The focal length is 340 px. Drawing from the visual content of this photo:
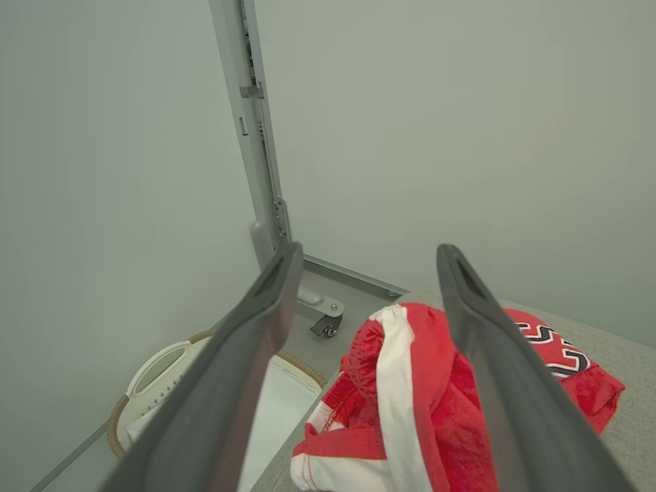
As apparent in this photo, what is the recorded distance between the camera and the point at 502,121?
477mm

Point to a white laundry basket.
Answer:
(155, 399)

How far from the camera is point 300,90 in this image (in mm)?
651

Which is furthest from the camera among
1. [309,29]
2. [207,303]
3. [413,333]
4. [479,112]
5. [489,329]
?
[207,303]

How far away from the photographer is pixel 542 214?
1.679 ft

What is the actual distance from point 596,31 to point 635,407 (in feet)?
1.403

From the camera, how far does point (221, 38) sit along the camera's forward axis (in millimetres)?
569

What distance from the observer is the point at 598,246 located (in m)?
0.487

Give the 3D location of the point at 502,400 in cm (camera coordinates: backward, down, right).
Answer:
(-6.1, 3.0, 3.3)

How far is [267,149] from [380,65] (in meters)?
0.333

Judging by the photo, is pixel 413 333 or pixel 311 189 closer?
pixel 413 333

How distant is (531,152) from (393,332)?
442 mm

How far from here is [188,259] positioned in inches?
25.18

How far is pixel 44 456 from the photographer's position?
525 millimetres

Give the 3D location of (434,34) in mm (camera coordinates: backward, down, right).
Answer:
(-469, -318, 160)

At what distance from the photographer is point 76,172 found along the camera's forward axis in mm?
456

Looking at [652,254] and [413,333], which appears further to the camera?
[652,254]

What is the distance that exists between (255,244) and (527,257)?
56.0 centimetres
